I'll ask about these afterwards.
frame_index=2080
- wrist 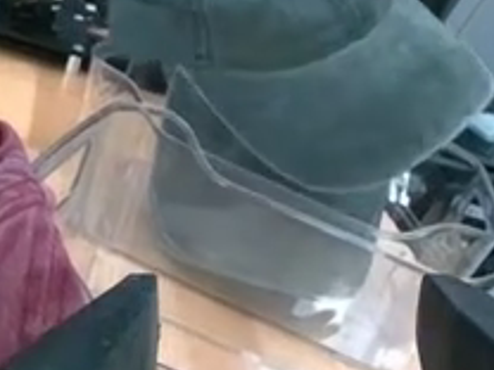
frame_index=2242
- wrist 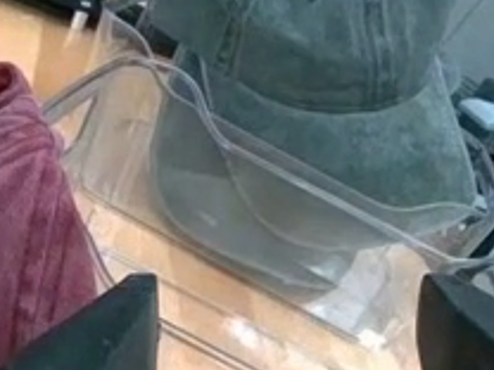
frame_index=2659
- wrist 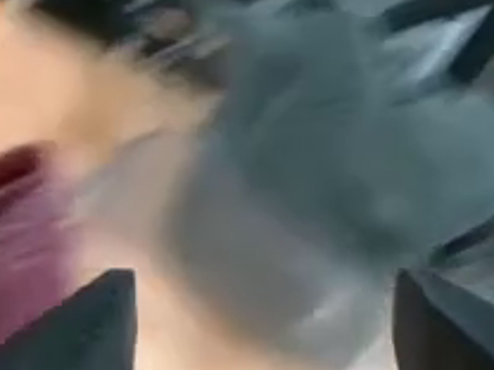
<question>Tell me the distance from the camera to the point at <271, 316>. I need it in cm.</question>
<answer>Around 46.6 cm.</answer>
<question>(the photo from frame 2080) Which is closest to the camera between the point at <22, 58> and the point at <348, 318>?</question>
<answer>The point at <348, 318> is closer.</answer>
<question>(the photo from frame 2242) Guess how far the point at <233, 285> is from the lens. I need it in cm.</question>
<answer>44.0 cm from the camera.</answer>
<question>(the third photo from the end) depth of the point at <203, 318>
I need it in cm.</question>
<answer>Somewhere near 42.8 cm.</answer>
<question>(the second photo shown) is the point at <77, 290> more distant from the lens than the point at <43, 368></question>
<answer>Yes.</answer>
